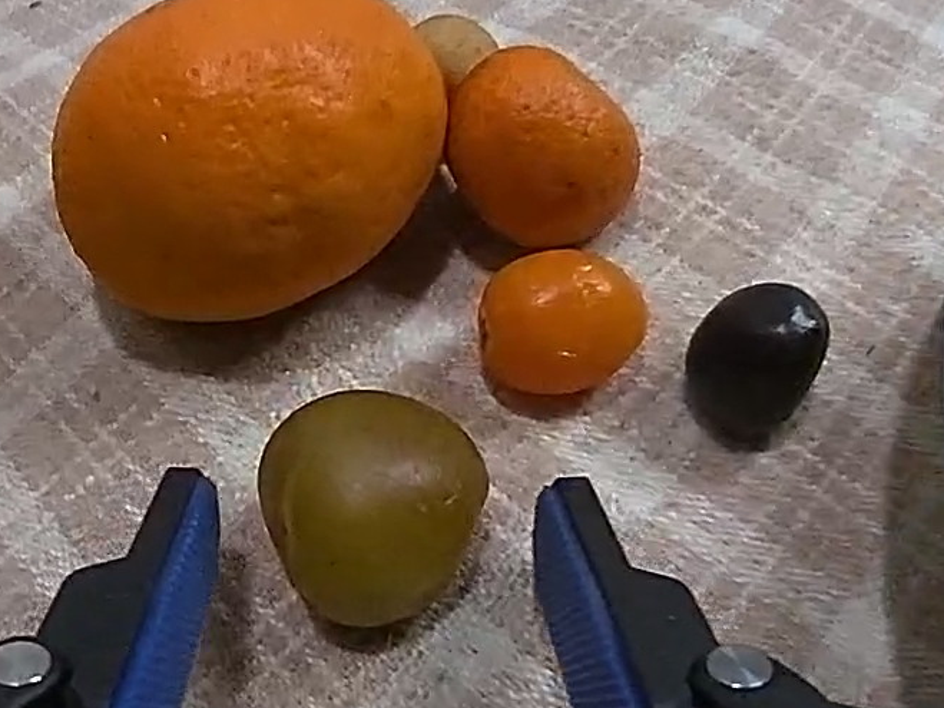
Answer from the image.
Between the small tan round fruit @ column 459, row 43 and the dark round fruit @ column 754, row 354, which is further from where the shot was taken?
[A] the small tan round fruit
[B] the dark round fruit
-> A
